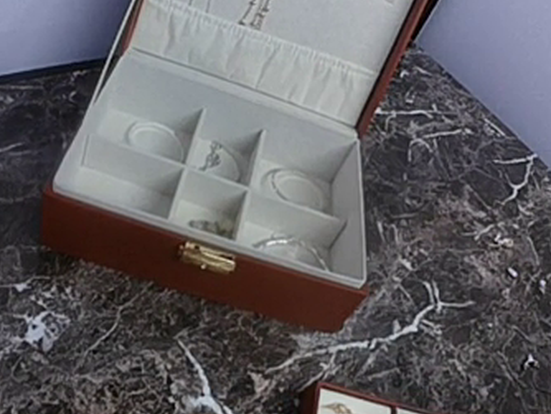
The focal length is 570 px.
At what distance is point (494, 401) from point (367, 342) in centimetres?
12.7

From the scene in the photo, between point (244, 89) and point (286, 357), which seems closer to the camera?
point (286, 357)

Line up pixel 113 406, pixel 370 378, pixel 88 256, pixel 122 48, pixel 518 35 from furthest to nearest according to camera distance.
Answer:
pixel 518 35, pixel 122 48, pixel 370 378, pixel 88 256, pixel 113 406

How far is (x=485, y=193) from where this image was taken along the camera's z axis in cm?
64.5

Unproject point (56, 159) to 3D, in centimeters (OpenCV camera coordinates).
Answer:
(-17.9, -3.8, 43.9)

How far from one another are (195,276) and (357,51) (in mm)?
243

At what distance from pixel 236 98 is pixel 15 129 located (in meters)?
0.193

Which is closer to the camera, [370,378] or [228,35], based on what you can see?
[370,378]

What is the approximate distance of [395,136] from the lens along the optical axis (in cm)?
65.0

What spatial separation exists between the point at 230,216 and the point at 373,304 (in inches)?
5.48

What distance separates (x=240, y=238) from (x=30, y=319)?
6.29 inches

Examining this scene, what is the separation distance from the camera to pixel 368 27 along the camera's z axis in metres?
0.472

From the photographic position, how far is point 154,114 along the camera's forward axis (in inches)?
19.53

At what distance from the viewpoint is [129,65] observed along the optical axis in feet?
1.538

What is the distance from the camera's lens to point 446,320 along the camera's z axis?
48.2cm

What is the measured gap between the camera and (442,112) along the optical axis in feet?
2.413

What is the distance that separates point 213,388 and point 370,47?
313 millimetres

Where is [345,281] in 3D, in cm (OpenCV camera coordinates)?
(4.8, 5.1, 38.5)

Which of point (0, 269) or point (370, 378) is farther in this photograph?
point (370, 378)

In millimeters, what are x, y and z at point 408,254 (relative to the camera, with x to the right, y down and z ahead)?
(124, 45, 520)

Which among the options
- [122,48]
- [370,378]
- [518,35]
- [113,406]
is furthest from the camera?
[518,35]

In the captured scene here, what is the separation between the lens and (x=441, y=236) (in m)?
0.555

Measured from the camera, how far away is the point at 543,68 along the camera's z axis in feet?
2.622
